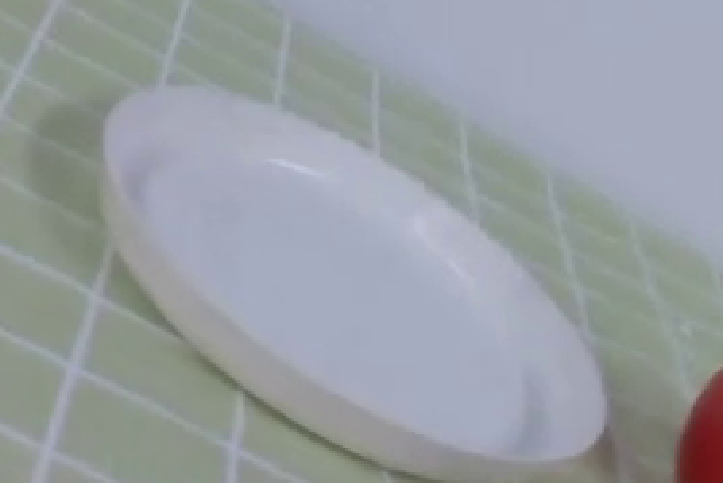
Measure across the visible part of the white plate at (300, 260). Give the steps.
Actual size ≈ 19.2 cm
Edges: (104, 144), (589, 447)
Size in pixels = √((589 − 104)² + (447 − 144)²) = 572 px
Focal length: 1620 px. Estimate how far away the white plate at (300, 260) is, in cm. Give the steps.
Depth = focal length × actual size ÷ size in pixels = 1620 × 19.2 ÷ 572 = 54.4 cm
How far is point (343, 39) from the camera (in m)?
0.85
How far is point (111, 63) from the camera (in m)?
0.67
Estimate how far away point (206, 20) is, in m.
0.77
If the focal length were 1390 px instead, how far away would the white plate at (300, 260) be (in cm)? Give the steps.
Depth = focal length × actual size ÷ size in pixels = 1390 × 19.2 ÷ 572 = 46.7 cm
